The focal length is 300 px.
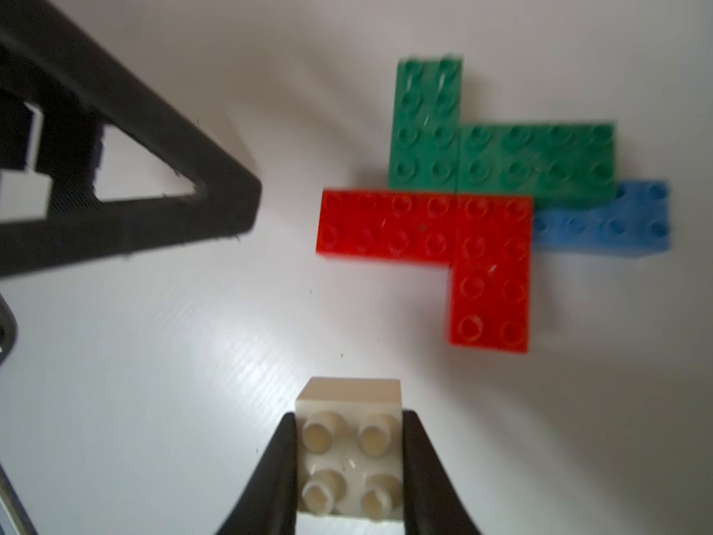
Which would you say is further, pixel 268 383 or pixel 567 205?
pixel 268 383

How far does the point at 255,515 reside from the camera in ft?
0.20

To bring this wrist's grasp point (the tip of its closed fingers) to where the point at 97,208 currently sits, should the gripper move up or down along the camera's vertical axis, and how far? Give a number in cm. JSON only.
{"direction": "up", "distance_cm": 6.3}

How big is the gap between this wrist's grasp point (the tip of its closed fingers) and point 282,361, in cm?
8.1

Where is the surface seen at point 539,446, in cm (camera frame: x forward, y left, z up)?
(15.1, -8.8, -8.0)

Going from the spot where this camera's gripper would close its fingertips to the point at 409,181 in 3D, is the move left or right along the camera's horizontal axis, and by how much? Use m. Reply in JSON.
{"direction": "right", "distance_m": 0.029}

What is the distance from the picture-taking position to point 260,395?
167 mm

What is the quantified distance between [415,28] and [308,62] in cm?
6.7

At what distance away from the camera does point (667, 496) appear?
0.14 metres

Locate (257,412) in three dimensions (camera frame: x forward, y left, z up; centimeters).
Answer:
(16.6, 5.6, -7.6)

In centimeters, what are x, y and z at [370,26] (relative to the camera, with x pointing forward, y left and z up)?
(18.4, -0.8, 13.9)

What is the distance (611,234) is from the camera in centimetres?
14.1

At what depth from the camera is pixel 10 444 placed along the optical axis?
0.604 ft

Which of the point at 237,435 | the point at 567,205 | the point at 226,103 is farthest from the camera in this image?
the point at 226,103

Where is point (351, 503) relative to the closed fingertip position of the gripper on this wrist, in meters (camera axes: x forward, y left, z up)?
(-0.015, -0.004, -0.009)

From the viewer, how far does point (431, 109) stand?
0.14 m

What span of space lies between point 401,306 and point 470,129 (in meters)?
0.09

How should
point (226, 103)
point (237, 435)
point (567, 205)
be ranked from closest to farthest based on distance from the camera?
point (567, 205) → point (237, 435) → point (226, 103)

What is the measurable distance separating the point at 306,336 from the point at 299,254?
44 millimetres

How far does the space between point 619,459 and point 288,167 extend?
21.7 cm

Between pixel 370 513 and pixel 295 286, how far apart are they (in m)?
0.11

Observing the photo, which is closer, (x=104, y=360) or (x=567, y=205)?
(x=567, y=205)

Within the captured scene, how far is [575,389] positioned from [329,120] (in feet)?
0.61

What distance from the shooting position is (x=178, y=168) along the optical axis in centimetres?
7.2

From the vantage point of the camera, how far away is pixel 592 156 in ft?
0.43

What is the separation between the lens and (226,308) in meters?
0.17

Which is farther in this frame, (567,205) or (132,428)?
(132,428)
